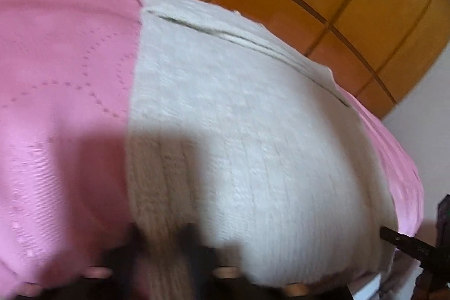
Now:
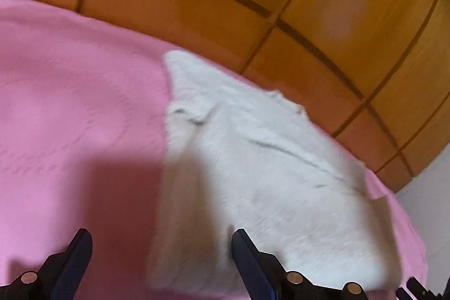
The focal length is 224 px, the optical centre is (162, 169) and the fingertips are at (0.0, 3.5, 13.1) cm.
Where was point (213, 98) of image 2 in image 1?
[174, 6]
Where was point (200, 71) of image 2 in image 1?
out of view
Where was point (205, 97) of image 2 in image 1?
[168, 5]
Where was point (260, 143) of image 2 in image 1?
[216, 30]
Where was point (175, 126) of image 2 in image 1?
[147, 18]
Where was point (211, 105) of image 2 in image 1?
[173, 9]
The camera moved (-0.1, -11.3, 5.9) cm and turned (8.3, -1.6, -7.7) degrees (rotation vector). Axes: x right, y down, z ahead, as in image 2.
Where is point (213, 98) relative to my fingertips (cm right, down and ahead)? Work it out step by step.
In image 1: (174, 6)
Lens distortion: too large to triangulate
Depth by eye: about 23.1 cm
Right of the camera: about 5.6 cm
Down from the camera: about -7.7 cm
Offset = (right, down, depth) - fingertips = (5.6, -7.7, 23.1) - (0.0, 3.5, 13.1) = (5.6, -11.2, 10.0) cm
If I closed now, would that point be between the fingertips? no
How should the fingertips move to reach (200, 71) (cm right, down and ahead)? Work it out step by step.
In image 1: out of view, so can't triangulate
Depth by eye: about 26.1 cm
Right of the camera: about 4.8 cm
Down from the camera: about -12.4 cm
Offset = (right, down, depth) - fingertips = (4.8, -12.4, 26.1) - (0.0, 3.5, 13.1) = (4.8, -15.9, 13.0) cm
If I closed now, would that point be between the fingertips? no
